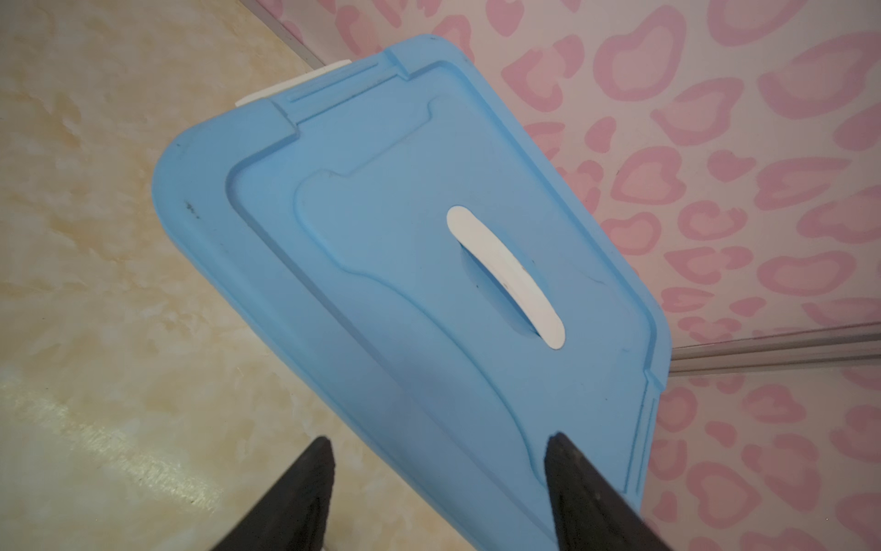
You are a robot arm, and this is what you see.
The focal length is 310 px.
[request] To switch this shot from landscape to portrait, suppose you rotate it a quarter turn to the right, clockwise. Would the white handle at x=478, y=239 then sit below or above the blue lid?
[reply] Below
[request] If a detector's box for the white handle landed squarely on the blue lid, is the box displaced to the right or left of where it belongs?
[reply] Left
